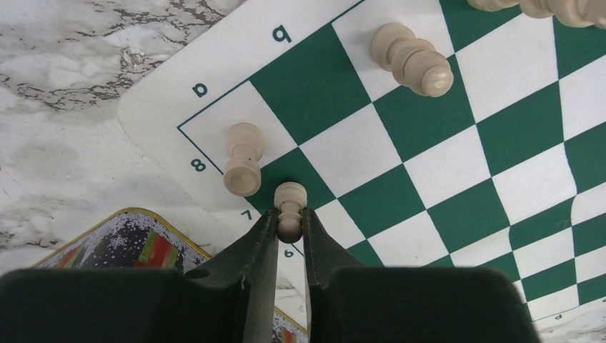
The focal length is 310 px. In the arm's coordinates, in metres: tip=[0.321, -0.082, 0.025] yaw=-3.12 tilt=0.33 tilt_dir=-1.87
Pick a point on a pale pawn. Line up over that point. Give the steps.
Pale pawn: at (289, 196)
Where the gripper would land: (290, 214)
Error right in the picture ≈ -0.001 m
Error up in the picture ≈ 0.011 m
Picture right, in the arm's axes = (cos(yaw), sin(yaw)) = (cos(-3.12), sin(-3.12)) = (-1.000, -0.022)
Picture up, in the arm's axes = (-sin(yaw), cos(yaw)) = (0.022, -1.000)
Move = error right × picture right + error up × picture up = -0.001 × (-1.000, -0.022) + 0.011 × (0.022, -1.000) = (0.001, -0.011) m
Target = tip + move = (0.321, -0.082) + (0.001, -0.011) = (0.322, -0.093) m
Length of the move = √(0.001² + (-0.011)²) = 0.011 m
Lined up already (within 0.02 m)? 0.011 < 0.02, so yes
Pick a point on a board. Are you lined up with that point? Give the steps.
Board: at (455, 179)
Where the gripper would land: (290, 214)
Error right in the picture ≈ 0.086 m
Error up in the picture ≈ 0.009 m
Picture right, in the arm's axes = (cos(yaw), sin(yaw)) = (cos(-3.12), sin(-3.12)) = (-1.000, -0.022)
Picture up, in the arm's axes = (-sin(yaw), cos(yaw)) = (0.022, -1.000)
Move = error right × picture right + error up × picture up = 0.086 × (-1.000, -0.022) + 0.009 × (0.022, -1.000) = (-0.086, -0.011) m
Target = tip + move = (0.321, -0.082) + (-0.086, -0.011) = (0.235, -0.093) m
Length of the move = √((-0.086)² + (-0.011)²) = 0.087 m
Lined up (within 0.02 m)? 0.087 ≥ 0.02, so no
